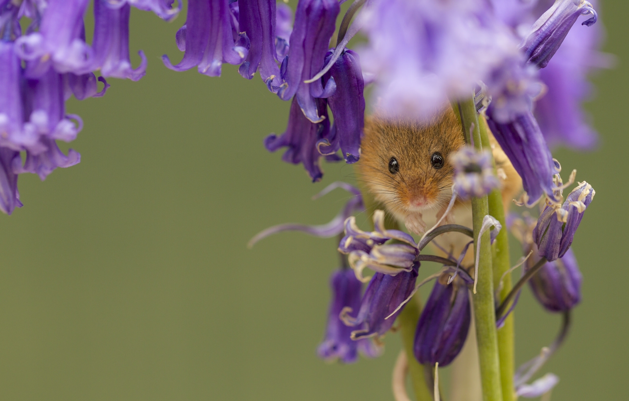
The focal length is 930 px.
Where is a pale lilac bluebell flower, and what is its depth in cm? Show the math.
Location: (337, 327)
Endpoints: (343, 268), (345, 363)
Size in pixels = √((345 - 343)² + (363 - 268)²) = 95 px
Physical size ≈ 2.0 cm
Distance = focal length · physical size / size in pixels = 930 · 2.0 / 95 = 19.6 cm
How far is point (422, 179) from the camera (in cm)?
15.7
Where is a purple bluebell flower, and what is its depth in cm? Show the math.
Location: (346, 106)
Endpoints: (346, 49), (346, 161)
Size in pixels = 161 - 49 = 112 px
Physical size ≈ 1.9 cm
Distance = focal length · physical size / size in pixels = 930 · 1.9 / 112 = 15.8 cm
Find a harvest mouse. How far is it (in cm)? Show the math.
Location: (420, 167)
Endpoints: (361, 154), (518, 190)
Size in pixels = √((518 - 361)² + (190 - 154)²) = 161 px
Physical size ≈ 2.7 cm
Distance = focal length · physical size / size in pixels = 930 · 2.7 / 161 = 15.6 cm
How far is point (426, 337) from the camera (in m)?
0.16
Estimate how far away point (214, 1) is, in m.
0.15
